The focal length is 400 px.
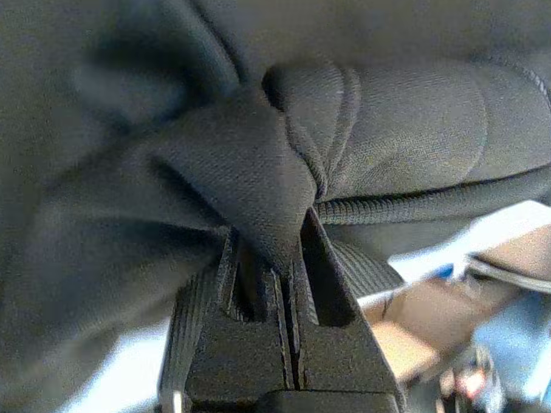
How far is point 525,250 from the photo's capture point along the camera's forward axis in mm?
1181

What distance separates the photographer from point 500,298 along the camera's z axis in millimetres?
1303

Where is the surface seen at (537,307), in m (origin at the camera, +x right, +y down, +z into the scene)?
(0.789, 0.305, 1.268)

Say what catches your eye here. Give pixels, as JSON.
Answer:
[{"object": "black fabric", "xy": [268, 190]}]

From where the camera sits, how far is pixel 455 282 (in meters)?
1.39

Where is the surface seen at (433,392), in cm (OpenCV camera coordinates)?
(19.9, 23.7, 51.7)

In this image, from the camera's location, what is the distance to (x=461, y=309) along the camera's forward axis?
4.283ft

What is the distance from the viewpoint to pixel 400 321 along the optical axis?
142.2cm

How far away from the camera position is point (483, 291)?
134.1 centimetres

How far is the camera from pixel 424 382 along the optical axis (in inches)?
20.52

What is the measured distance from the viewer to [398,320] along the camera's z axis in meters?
1.43
